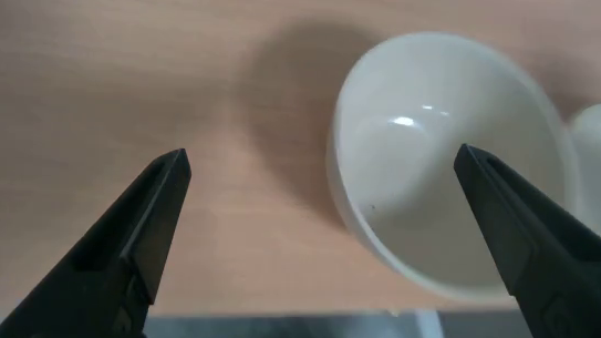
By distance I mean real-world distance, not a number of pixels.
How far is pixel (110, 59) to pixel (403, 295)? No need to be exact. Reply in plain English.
approx 218 millimetres
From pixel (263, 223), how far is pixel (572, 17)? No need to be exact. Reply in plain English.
roughly 360 millimetres
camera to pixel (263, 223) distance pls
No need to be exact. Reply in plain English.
The camera is 202 millimetres from pixel (263, 223).
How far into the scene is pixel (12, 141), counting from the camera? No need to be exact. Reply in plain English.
Close to 180 millimetres.
